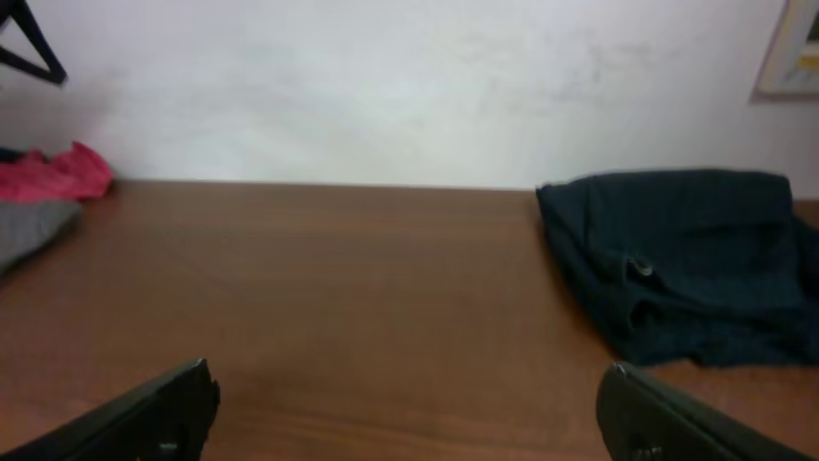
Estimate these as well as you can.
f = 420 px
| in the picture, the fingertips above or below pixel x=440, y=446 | above |
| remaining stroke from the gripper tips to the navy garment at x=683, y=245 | 28.2 centimetres |
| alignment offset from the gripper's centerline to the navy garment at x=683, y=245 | 26.4 centimetres right; 10.6 centimetres down |
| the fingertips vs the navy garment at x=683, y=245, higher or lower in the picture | lower |
